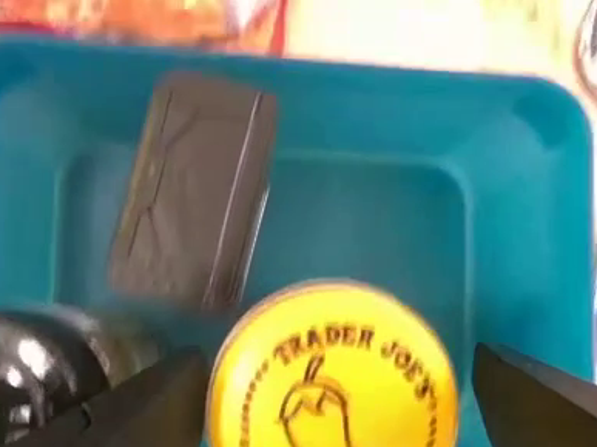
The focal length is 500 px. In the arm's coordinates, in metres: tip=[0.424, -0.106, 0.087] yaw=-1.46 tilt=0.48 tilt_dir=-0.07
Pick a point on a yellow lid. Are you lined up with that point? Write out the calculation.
Yellow lid: pixel (333, 398)
Where the gripper would land: (350, 366)
Error right in the picture ≈ -0.007 m
Error up in the picture ≈ -0.004 m
Picture right, in the arm's axes = (cos(yaw), sin(yaw)) = (cos(-1.46), sin(-1.46)) = (0.111, -0.994)
Picture up, in the arm's axes = (-sin(yaw), cos(yaw)) = (0.994, 0.111)
Move = error right × picture right + error up × picture up = -0.007 × (0.111, -0.994) + (-0.004) × (0.994, 0.111) = (-0.005, 0.007) m
Target = tip + move = (0.424, -0.106) + (-0.005, 0.007) = (0.419, -0.099) m
Distance to move = √((-0.005)² + 0.007²) = 0.009 m
Lined up (within 0.02 m)? 0.009 < 0.02, so yes
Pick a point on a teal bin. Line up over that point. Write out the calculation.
Teal bin: pixel (429, 202)
Where the gripper would land: (350, 366)
Error right in the picture ≈ 0.051 m
Error up in the picture ≈ 0.064 m
Picture right, in the arm's axes = (cos(yaw), sin(yaw)) = (cos(-1.46), sin(-1.46)) = (0.111, -0.994)
Picture up, in the arm's axes = (-sin(yaw), cos(yaw)) = (0.994, 0.111)
Move = error right × picture right + error up × picture up = 0.051 × (0.111, -0.994) + 0.064 × (0.994, 0.111) = (0.069, -0.044) m
Target = tip + move = (0.424, -0.106) + (0.069, -0.044) = (0.493, -0.150) m
Distance to move = √(0.069² + (-0.044)²) = 0.082 m
Lined up to begin with (within 0.02 m)? 0.082 ≥ 0.02, so no
